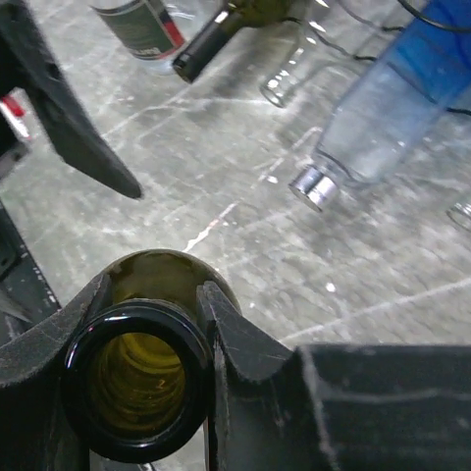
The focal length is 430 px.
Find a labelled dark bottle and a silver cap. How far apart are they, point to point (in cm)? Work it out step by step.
Labelled dark bottle: pixel (137, 378), depth: about 11.7 cm
Silver cap: pixel (313, 185), depth: about 32.1 cm
Gap across the image: about 13.7 cm
Depth gap = 32.1 - 11.7 = 20.4 cm
Total distance = sqrt(gap across the image^2 + depth gap^2) = sqrt(13.7^2 + 20.4^2) = 24.6 cm
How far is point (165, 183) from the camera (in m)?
0.45
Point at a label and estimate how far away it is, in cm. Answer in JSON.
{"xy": [140, 22], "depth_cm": 40.3}
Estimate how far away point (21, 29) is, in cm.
21.2
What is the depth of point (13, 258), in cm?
50.6
